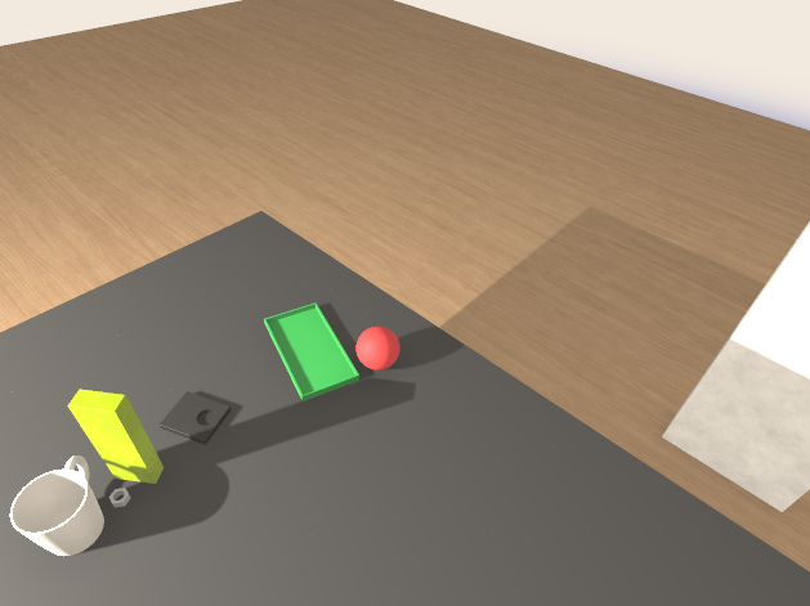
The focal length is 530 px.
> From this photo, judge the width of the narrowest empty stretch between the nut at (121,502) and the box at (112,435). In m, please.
About 0.014 meters.
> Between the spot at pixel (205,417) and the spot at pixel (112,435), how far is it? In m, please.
About 0.152 meters.
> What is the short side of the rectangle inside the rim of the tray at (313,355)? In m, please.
About 0.086 meters.
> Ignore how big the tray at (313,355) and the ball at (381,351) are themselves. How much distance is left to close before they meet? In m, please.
About 0.013 meters.
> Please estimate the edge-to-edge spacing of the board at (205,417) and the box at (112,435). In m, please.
About 0.047 meters.
